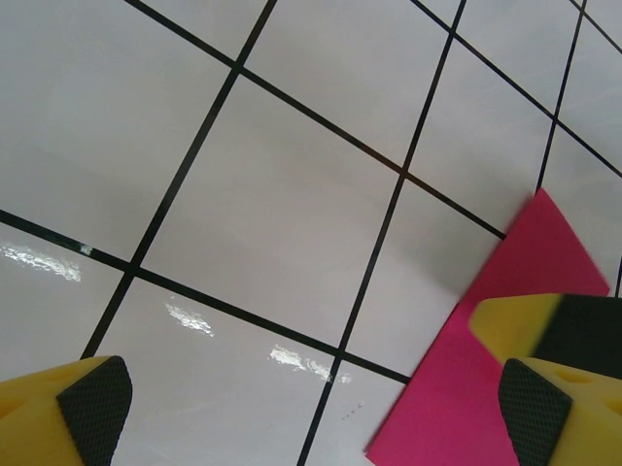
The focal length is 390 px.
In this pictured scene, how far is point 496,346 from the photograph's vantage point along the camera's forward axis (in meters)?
0.153

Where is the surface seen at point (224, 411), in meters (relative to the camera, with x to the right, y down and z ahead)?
(-0.035, 0.073, 0.158)

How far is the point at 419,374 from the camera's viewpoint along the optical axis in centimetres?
19.9

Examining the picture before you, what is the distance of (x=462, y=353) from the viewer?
21.1 centimetres

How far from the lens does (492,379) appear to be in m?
0.219

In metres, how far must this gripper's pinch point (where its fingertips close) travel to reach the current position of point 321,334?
0.086

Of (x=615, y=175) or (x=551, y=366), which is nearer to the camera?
(x=551, y=366)

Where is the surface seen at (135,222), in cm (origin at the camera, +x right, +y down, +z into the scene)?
(-6.8, -0.5, 15.1)

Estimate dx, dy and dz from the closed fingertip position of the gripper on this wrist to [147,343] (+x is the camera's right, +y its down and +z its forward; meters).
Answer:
(-0.064, 0.008, 0.055)

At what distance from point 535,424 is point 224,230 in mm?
126

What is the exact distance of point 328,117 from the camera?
19.1 centimetres

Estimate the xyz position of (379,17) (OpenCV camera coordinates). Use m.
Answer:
(0.039, -0.120, 0.210)

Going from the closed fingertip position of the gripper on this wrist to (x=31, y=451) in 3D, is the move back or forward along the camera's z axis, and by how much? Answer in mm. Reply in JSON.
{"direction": "back", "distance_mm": 30}

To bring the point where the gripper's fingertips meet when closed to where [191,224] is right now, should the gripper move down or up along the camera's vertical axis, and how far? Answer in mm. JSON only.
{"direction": "up", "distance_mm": 39}

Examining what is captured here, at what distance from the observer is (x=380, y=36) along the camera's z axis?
0.685 ft

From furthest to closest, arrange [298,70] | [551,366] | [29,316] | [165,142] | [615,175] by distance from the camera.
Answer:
[615,175] → [298,70] → [165,142] → [29,316] → [551,366]

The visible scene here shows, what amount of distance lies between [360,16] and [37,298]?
0.655ft

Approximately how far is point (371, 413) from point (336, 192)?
0.109 meters

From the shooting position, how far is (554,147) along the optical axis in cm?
26.1

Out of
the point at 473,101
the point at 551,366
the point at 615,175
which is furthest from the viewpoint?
the point at 615,175

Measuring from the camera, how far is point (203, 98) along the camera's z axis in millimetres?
166

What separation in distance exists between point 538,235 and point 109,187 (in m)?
0.247

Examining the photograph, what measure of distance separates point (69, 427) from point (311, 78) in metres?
0.169

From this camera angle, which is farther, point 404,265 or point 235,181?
point 404,265

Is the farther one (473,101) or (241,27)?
(473,101)

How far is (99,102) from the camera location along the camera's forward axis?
0.490 feet
